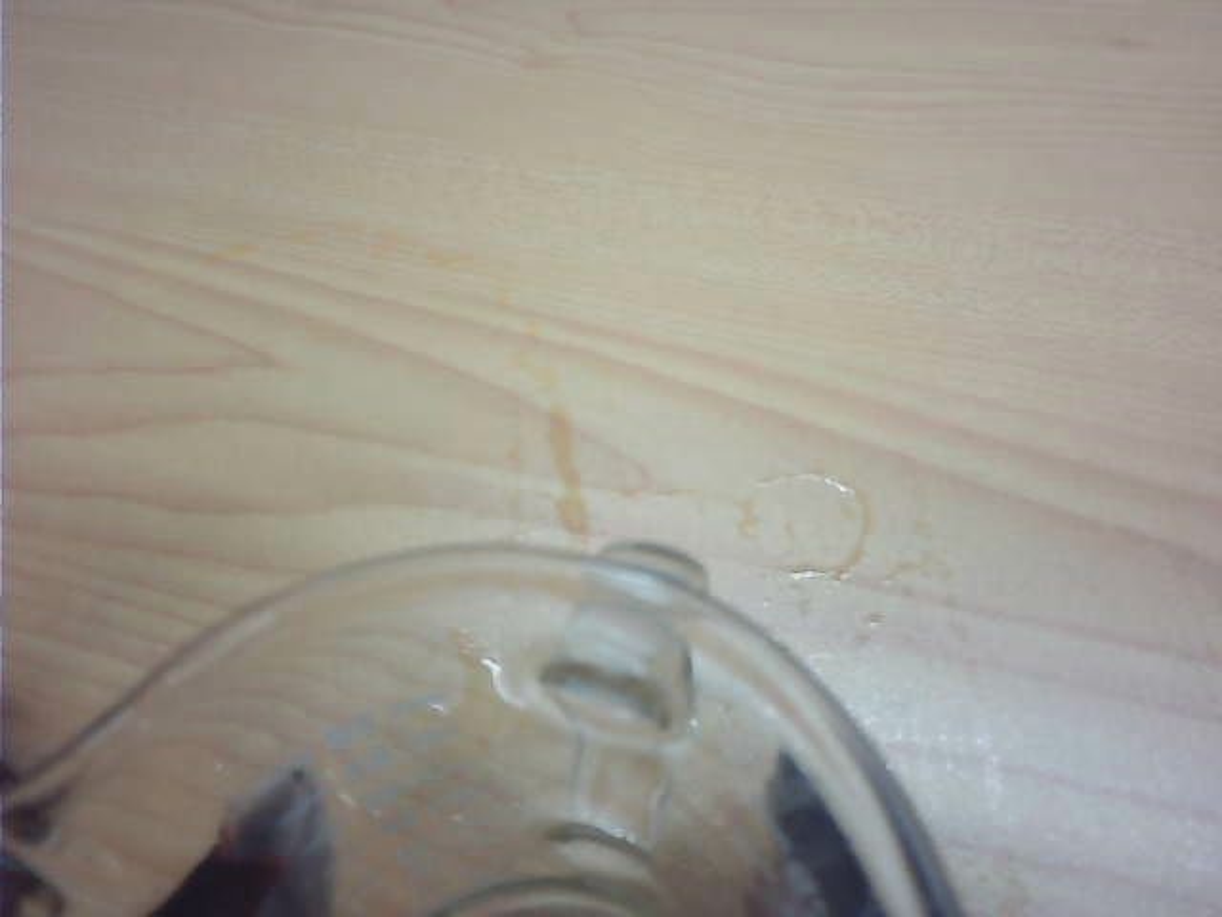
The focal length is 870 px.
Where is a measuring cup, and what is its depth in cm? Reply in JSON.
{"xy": [489, 730], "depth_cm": 13.0}
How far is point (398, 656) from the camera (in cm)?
13.9
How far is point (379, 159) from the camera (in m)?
0.232
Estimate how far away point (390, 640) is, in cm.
14.0
